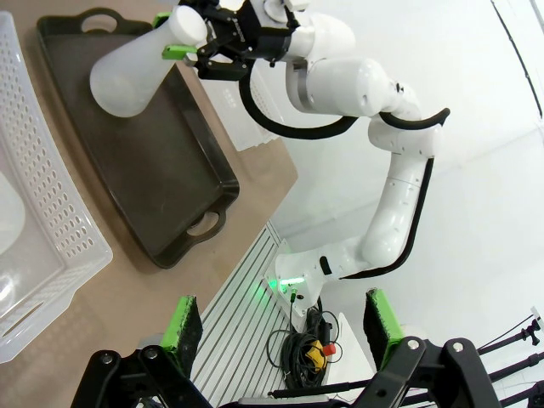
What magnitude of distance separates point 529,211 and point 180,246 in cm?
194.7

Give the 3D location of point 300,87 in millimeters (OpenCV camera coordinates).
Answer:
(43, -176, 429)

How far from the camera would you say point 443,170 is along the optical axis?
1.500m

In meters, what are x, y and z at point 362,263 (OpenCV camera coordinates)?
(0.267, 0.162, 0.868)

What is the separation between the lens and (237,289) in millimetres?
775

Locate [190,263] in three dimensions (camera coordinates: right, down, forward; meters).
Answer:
(-0.121, 0.084, 0.446)

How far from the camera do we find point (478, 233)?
156.2cm

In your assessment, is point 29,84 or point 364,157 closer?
point 29,84

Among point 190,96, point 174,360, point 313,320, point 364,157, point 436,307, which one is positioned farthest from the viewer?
point 436,307

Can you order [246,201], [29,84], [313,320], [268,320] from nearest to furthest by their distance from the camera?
[29,84] → [246,201] → [268,320] → [313,320]

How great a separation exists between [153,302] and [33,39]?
1.291 feet

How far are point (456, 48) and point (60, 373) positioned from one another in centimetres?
177.9

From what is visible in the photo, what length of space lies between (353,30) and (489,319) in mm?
2069

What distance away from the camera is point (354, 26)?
1304 mm

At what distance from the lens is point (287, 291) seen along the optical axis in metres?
0.941

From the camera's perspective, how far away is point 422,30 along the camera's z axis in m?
1.214

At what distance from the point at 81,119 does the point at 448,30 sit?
5.226 feet

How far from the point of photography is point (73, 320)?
0.254 meters

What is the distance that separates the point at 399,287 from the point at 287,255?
1207mm

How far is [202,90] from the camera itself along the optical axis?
0.642 meters

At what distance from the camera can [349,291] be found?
6.052ft

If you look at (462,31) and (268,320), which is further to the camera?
(462,31)
